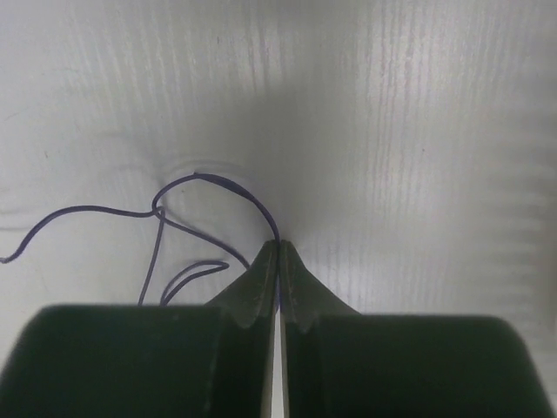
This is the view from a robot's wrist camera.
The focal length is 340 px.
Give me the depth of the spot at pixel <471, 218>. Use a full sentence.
The spot at pixel <471, 218> has a depth from the camera of 13.7 cm.
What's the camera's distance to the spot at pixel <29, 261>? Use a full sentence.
From the viewpoint of this photo, the spot at pixel <29, 261> is 17.1 cm away.
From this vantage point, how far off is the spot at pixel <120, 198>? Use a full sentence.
The camera's distance to the spot at pixel <120, 198> comes out to 14.9 cm.
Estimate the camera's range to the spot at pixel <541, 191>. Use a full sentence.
From the look of it, the spot at pixel <541, 191> is 12.9 cm from the camera.
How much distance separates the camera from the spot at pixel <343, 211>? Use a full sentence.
The spot at pixel <343, 211> appears at a camera distance of 14.1 cm.
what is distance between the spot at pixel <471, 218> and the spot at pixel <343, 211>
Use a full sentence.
The straight-line distance between the spot at pixel <471, 218> and the spot at pixel <343, 211> is 5.2 cm.
